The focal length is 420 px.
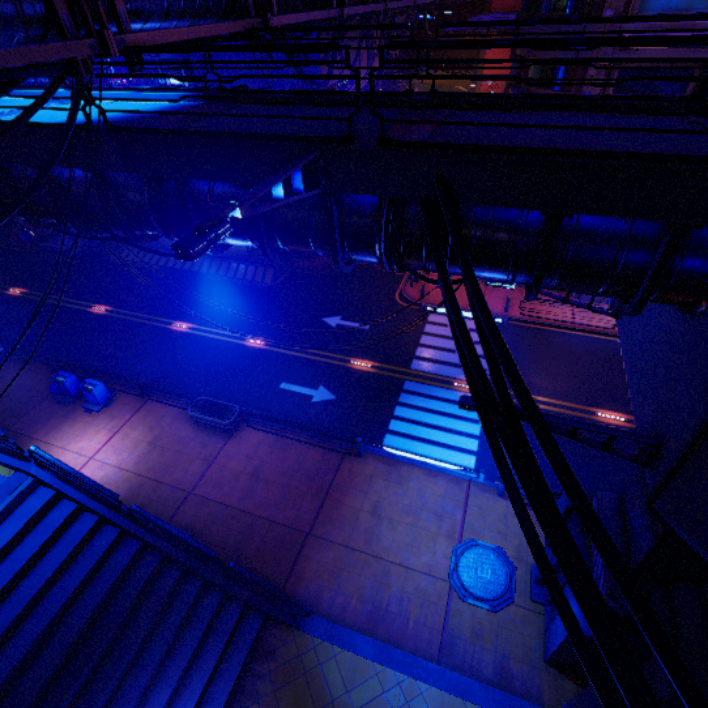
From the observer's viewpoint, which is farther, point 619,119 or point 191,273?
point 191,273

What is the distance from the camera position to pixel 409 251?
7159 millimetres

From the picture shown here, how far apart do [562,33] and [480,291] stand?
5866 millimetres

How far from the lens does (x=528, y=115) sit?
768cm

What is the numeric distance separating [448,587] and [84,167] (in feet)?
48.3

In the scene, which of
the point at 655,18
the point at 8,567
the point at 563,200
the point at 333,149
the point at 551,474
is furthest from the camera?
the point at 551,474

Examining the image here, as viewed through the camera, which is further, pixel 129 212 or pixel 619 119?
pixel 129 212

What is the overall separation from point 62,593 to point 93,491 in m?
2.50

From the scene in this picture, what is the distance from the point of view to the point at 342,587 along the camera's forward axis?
44.7 feet

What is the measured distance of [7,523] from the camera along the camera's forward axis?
11.5m

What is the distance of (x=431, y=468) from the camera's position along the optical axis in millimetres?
16623

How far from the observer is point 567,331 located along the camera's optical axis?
896 inches

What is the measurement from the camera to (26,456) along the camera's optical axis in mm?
12229

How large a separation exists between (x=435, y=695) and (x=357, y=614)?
2834 mm

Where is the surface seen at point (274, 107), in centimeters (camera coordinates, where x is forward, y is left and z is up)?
(924, 179, 558)

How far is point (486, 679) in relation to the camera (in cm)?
1171

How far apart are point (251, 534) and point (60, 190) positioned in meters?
11.9

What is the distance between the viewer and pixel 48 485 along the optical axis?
1200cm

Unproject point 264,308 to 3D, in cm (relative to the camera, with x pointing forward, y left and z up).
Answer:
(2566, 550, 282)

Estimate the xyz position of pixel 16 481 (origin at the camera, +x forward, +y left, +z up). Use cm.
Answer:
(1198, 949, -355)

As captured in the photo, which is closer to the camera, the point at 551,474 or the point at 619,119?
the point at 619,119

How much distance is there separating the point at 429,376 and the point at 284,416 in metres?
7.23

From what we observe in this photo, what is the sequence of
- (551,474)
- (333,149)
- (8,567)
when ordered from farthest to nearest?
(551,474)
(8,567)
(333,149)
